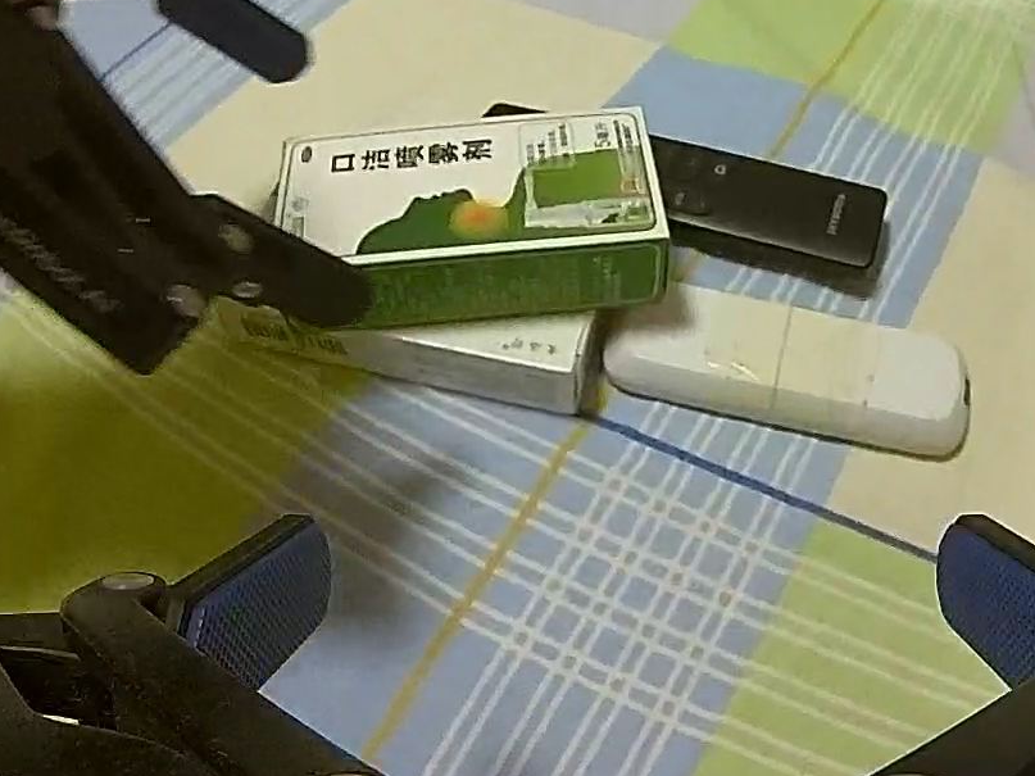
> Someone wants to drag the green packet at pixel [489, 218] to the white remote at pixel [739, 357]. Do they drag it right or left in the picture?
Right.
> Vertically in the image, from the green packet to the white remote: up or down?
Down.
